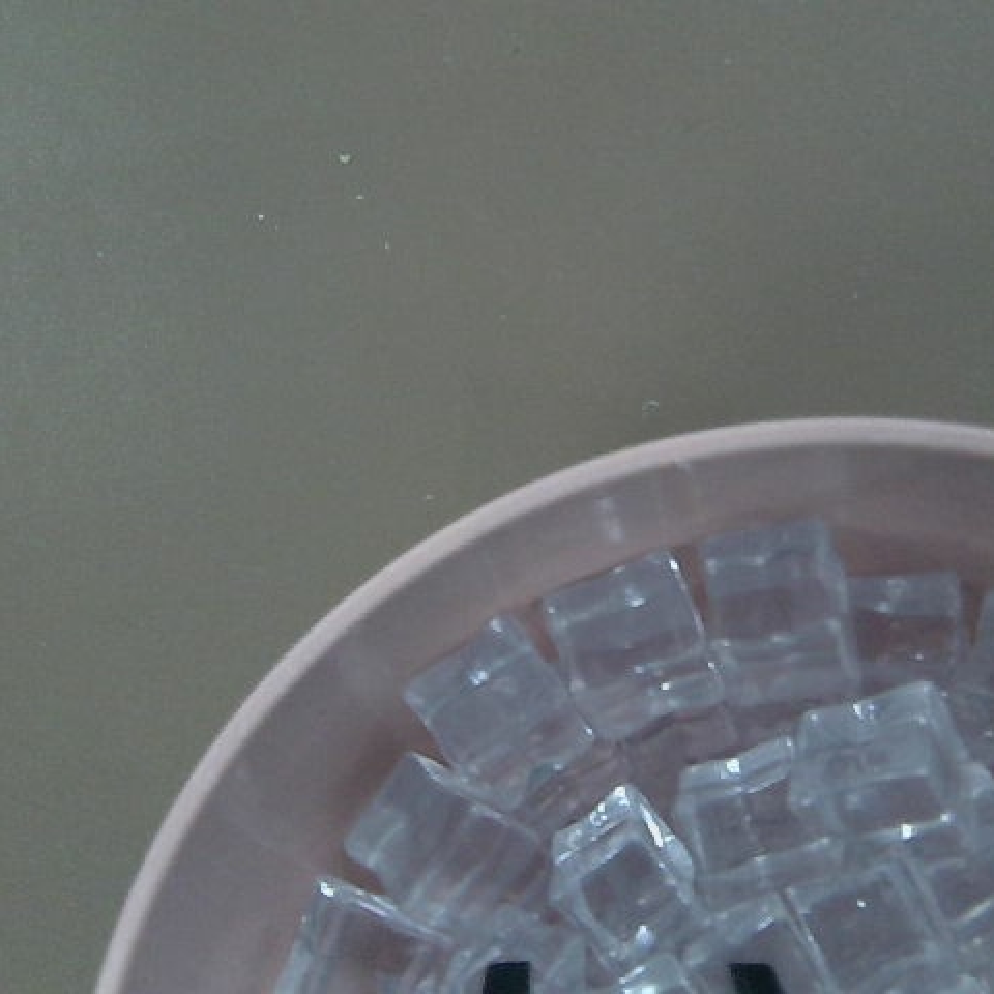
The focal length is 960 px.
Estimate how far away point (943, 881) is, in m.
0.15
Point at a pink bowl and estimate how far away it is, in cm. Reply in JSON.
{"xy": [984, 506], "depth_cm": 13.4}
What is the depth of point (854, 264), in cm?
21.8
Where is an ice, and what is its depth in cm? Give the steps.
Position in the image: (626, 626)
Edge pixels: (605, 573), (658, 717)
Span in the image = √((658 - 605)² + (717 - 573)²) = 153 px
Actual span ≈ 2.6 cm
Distance = focal length × actual span / span in the image = 960 × 2.6 / 153 = 16.3 cm
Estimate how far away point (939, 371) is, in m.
0.21
